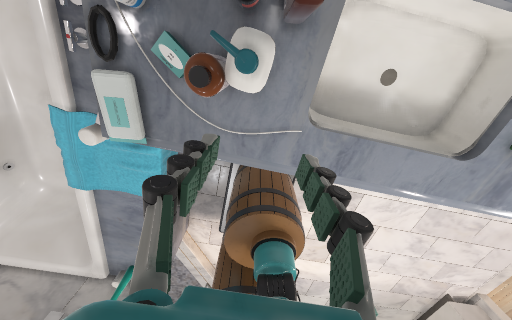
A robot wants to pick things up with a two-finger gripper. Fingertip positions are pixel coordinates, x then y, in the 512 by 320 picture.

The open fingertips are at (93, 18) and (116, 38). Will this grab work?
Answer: No

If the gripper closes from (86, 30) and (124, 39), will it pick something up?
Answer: Yes

